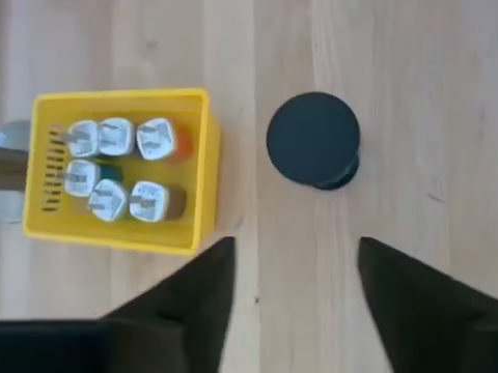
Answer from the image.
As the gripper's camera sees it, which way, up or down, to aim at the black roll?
up
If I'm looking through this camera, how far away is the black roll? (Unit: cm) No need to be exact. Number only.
15
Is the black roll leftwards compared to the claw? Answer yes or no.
no
